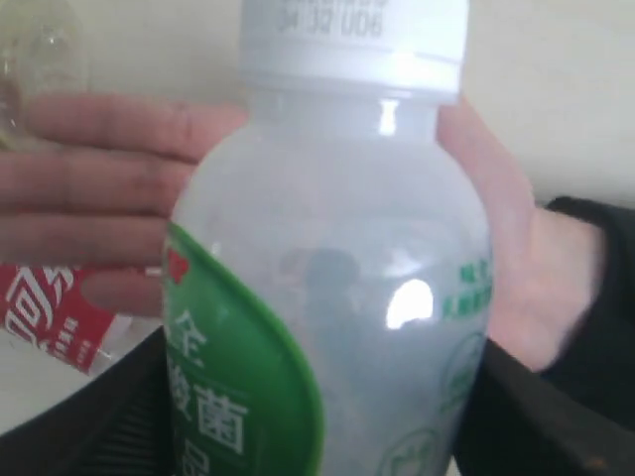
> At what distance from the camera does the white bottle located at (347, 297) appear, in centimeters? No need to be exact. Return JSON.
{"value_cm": 6}
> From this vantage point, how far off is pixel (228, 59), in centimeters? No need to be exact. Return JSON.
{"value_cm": 23}
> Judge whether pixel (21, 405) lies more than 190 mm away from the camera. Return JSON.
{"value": true}
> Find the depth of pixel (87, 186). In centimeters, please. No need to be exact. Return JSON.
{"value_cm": 13}
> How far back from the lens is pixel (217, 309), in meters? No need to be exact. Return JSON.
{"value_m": 0.07}
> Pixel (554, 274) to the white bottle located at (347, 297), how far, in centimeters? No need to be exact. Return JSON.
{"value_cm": 12}
